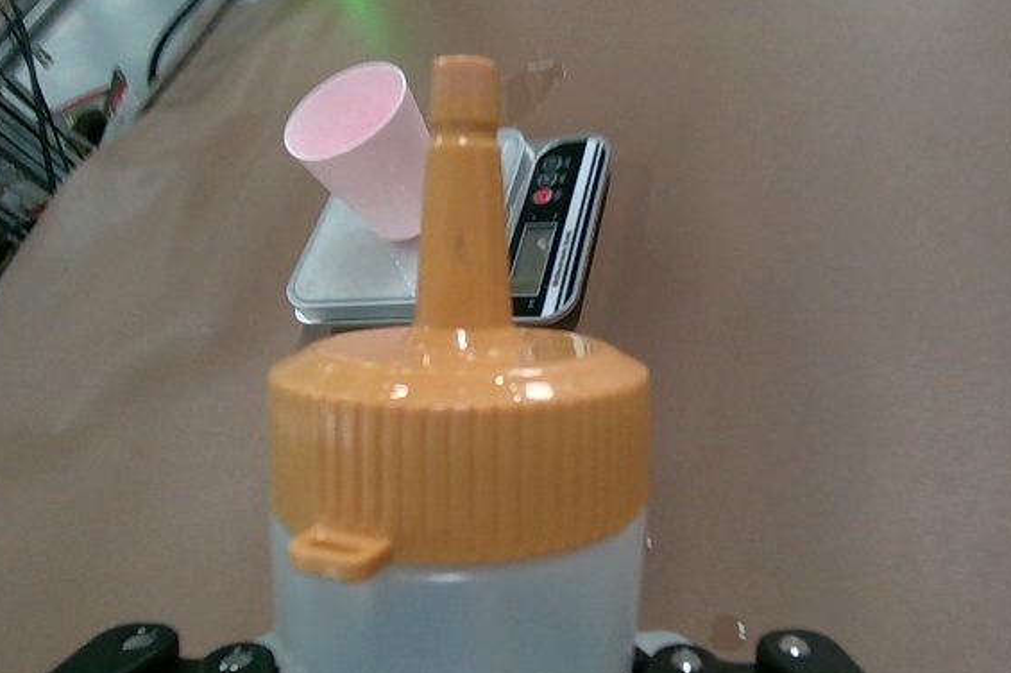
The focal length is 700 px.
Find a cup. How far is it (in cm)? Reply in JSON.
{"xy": [356, 133], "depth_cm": 37.7}
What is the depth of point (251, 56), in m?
0.751
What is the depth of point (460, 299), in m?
0.093
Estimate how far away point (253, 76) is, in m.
0.723
